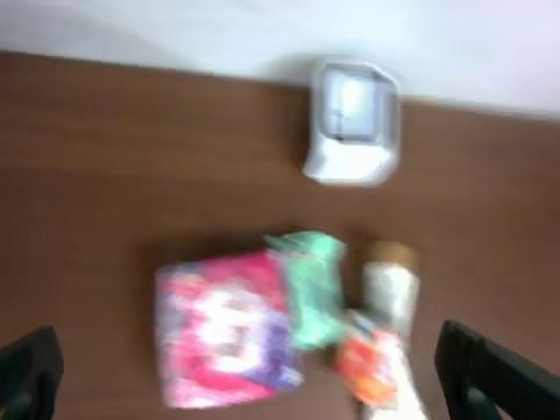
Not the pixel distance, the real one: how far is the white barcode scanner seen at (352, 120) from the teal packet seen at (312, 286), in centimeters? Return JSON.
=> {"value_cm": 19.5}
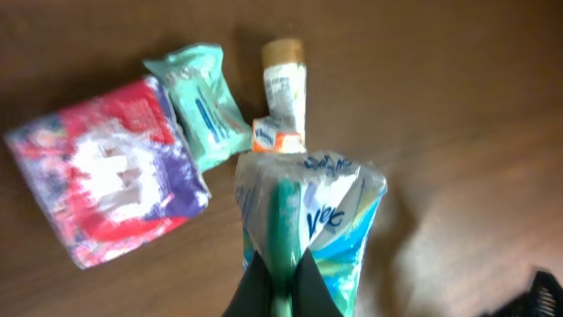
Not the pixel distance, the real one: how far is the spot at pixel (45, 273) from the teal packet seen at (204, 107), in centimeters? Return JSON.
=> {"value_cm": 23.2}
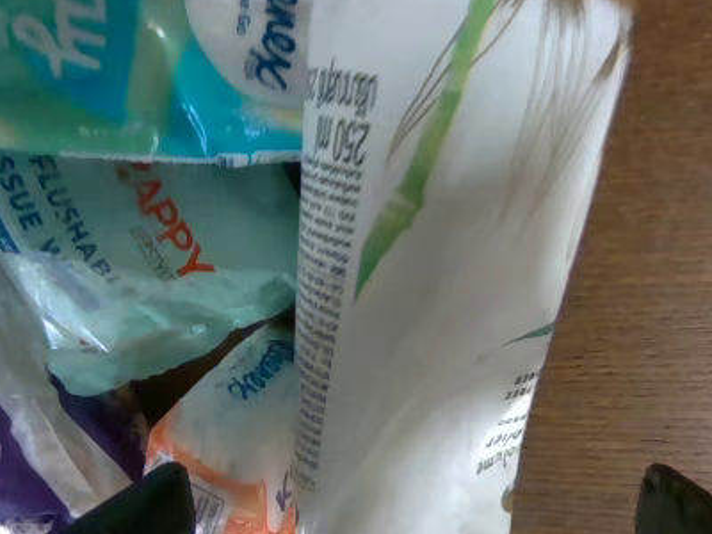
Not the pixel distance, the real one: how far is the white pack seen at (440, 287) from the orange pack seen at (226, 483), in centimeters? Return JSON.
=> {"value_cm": 5.6}
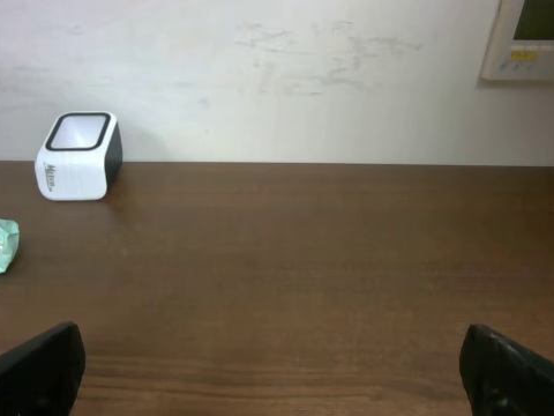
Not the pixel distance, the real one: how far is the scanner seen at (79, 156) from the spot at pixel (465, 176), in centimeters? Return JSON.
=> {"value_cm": 58.5}
